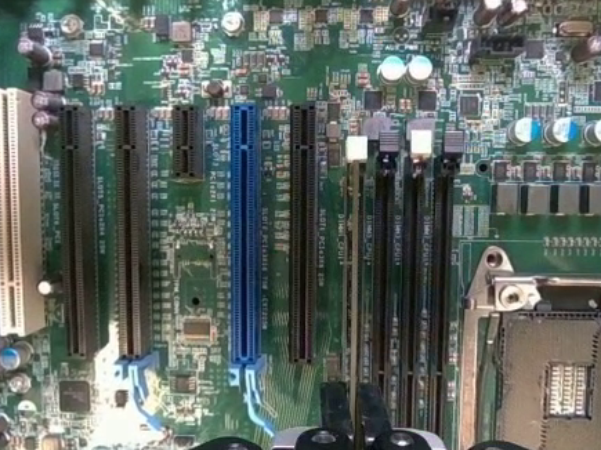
the point at [402, 278] camera distance = 192 millimeters.
the point at [89, 344] distance from viewpoint = 193 millimeters.
the point at [60, 343] depth value = 202 millimeters.
the point at [72, 246] distance to camera = 191 millimeters.
point-to-point distance the point at [167, 158]–the point at [527, 171] = 127 millimeters.
the point at [167, 158] depth from viewpoint = 197 millimeters.
